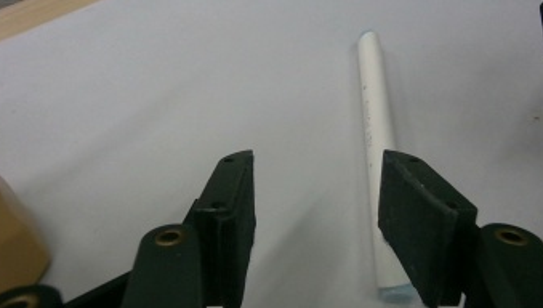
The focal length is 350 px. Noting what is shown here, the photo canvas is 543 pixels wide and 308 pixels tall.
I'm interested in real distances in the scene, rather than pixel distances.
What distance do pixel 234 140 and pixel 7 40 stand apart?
0.182 metres

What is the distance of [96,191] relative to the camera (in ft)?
0.500

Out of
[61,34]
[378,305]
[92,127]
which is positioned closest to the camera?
[378,305]

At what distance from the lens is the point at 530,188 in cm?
13.7

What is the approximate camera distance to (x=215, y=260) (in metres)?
0.071

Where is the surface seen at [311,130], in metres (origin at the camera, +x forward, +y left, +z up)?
(0.166, -0.019, 0.011)

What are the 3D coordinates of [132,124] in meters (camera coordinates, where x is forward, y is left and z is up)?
(0.177, 0.069, 0.015)

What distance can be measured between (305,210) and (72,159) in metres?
0.110

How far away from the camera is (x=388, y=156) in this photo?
9.0cm

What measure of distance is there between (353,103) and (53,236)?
14.4cm

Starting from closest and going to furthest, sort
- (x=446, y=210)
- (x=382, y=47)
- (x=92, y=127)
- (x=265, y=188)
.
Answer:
(x=446, y=210) → (x=265, y=188) → (x=92, y=127) → (x=382, y=47)

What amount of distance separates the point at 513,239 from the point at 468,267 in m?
0.010

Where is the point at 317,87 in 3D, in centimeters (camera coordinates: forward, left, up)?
(18.5, -2.5, 3.5)

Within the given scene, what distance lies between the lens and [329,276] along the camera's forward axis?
4.80 inches

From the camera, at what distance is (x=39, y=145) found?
6.77 inches

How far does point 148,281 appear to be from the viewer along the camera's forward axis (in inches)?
2.21

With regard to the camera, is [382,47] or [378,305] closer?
[378,305]

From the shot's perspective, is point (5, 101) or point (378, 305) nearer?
point (378, 305)

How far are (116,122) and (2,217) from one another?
7.5 centimetres

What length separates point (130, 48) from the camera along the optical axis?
0.718 feet

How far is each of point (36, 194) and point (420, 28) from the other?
0.226 meters

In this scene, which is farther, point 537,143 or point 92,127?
point 92,127

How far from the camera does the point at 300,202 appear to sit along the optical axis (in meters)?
0.142
